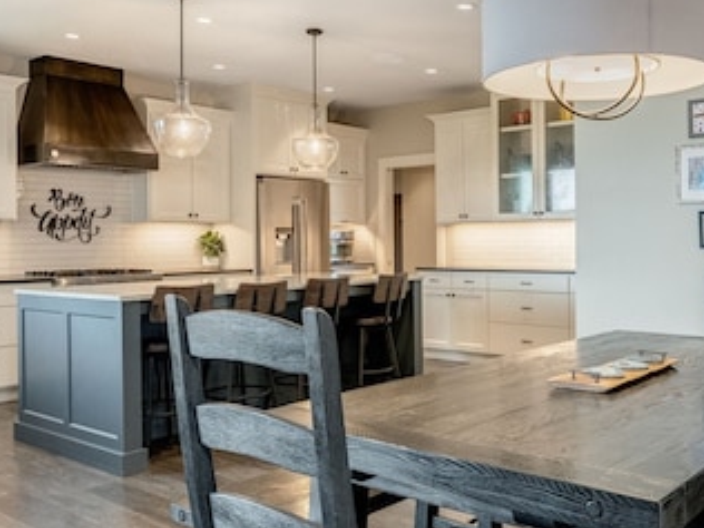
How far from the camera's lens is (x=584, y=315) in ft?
14.5

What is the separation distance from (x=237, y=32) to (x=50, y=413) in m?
2.83

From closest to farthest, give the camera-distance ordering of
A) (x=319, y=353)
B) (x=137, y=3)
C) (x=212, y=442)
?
(x=319, y=353) < (x=212, y=442) < (x=137, y=3)

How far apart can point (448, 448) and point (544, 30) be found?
111 cm

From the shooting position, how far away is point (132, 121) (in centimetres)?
674

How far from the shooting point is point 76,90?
6.44 m

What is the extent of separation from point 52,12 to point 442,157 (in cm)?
366

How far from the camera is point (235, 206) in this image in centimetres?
755

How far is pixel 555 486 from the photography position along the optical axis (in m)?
1.27

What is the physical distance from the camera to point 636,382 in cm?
213

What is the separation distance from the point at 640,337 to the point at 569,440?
1.71 meters

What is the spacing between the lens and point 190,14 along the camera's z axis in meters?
5.19

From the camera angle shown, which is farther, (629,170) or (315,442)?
(629,170)

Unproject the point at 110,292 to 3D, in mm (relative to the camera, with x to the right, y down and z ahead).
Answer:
(-1291, 158, 4355)

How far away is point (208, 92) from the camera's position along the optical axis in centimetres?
762

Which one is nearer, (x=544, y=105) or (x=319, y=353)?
(x=319, y=353)

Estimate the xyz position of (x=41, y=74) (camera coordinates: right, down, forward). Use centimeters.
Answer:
(-240, -148, 633)

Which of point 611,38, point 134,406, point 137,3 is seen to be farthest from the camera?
point 137,3

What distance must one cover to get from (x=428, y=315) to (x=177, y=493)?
3.91 metres

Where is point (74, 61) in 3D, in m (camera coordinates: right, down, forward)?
(-2.20, -1.63, 6.48)

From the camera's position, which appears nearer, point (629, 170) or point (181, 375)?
point (181, 375)

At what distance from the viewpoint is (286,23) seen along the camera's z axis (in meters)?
5.34

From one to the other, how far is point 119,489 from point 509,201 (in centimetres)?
438
